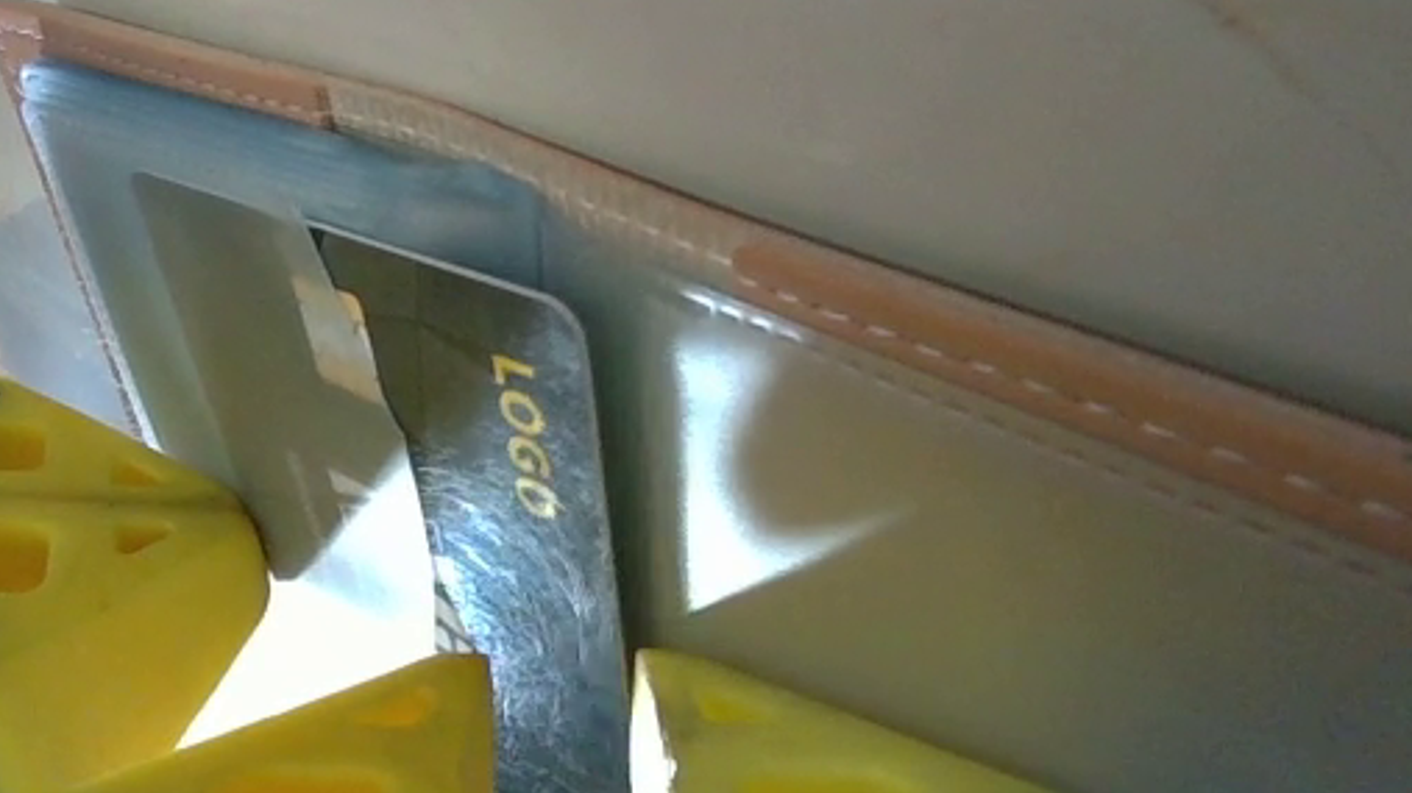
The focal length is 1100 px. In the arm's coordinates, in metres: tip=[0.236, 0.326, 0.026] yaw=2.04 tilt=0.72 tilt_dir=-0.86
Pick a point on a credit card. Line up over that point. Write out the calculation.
Credit card: pixel (499, 454)
Going straight down, the gripper lands at: (589, 679)
Gap right in the picture ≈ -0.010 m
Gap up in the picture ≈ 0.021 m
Picture right, in the arm's axes = (cos(yaw), sin(yaw)) = (cos(2.04), sin(2.04)) = (-0.452, 0.892)
Picture up, in the arm's axes = (-sin(yaw), cos(yaw)) = (-0.892, -0.452)
Move = gap right * picture right + gap up * picture up = -0.010 * (-0.452, 0.892) + 0.021 * (-0.892, -0.452) = (-0.014, -0.018) m
Goal = tip + move = (0.236, 0.326) + (-0.014, -0.018) = (0.222, 0.308) m
Distance to move = sqrt((-0.014)^2 + (-0.018)^2) = 0.023 m
Lined up already (within 0.02 m)? 0.023 >= 0.02, so no
